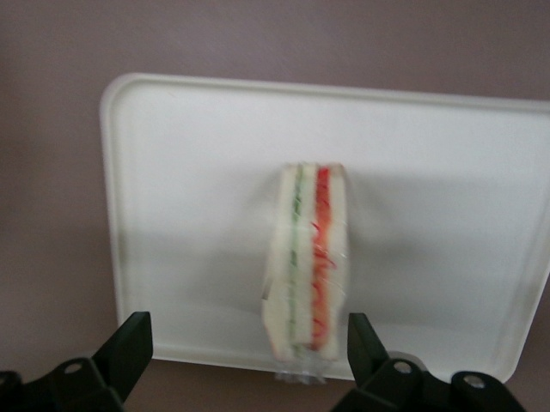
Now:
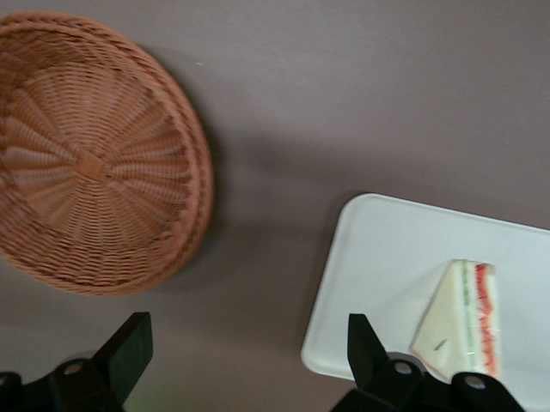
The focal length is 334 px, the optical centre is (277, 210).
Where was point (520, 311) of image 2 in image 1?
[405, 232]
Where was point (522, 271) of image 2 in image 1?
[389, 168]
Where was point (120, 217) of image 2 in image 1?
out of view
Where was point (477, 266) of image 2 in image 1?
[319, 169]
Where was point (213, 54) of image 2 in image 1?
out of view
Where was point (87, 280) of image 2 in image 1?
out of view
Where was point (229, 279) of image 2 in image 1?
[3, 242]
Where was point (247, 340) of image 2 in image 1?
[56, 327]
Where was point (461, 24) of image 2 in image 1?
out of view
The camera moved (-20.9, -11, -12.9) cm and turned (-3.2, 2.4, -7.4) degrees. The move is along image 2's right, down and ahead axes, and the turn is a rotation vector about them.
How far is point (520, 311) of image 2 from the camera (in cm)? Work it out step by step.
In image 1: (405, 232)
Lens distortion: small
Without the rotation = (405, 232) rotated by (3.2, -2.4, 7.4) degrees = (386, 228)
Disparity in x = 386 - 520 = -134 px
Pixels from centre = 386 - 277 = 109 px
Depth = (focal length * move right - pixels from centre * move ahead) / disparity = (334 * (-20.9) - 109 * (-12.9)) / (-134) = (-6980.6 - (-1406.1)) / (-134) = -5574.5 / (-134) = 41.6 cm
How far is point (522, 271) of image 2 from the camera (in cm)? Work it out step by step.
In image 1: (389, 168)
Lens distortion: small
Without the rotation = (389, 168) rotated by (3.2, -2.4, 7.4) degrees = (380, 163)
Disparity in x = 380 - 522 = -142 px
Pixels from centre = 380 - 277 = 103 px
Depth = (focal length * move right - pixels from centre * move ahead) / disparity = (334 * (-20.9) - 103 * (-12.9)) / (-142) = (-6980.6 - (-1328.7)) / (-142) = -5651.9 / (-142) = 39.8 cm
